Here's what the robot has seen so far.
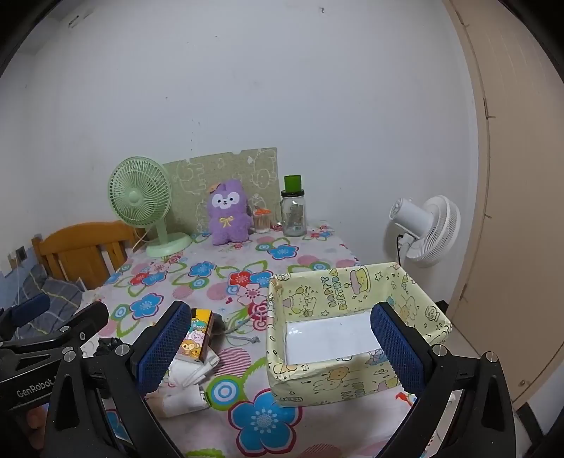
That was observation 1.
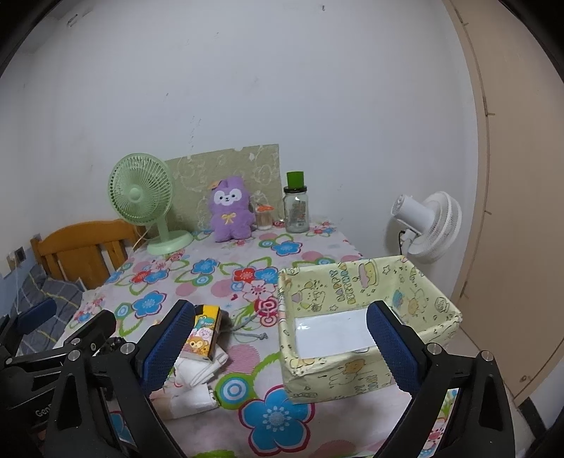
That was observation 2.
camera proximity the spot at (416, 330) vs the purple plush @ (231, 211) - the spot at (416, 330)
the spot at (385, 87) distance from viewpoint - 638 mm
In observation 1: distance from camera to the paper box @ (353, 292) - 312 mm
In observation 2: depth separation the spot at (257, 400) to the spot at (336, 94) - 441 mm
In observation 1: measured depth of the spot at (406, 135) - 721 mm
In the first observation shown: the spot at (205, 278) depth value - 501 mm
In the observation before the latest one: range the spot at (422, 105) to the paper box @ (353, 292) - 924 mm
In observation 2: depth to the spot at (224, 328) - 318 mm
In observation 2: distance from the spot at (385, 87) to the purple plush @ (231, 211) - 785 mm
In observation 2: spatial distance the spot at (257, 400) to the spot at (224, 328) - 135 mm
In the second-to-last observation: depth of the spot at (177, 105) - 618 mm
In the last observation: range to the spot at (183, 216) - 779 mm
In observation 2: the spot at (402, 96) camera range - 653 mm
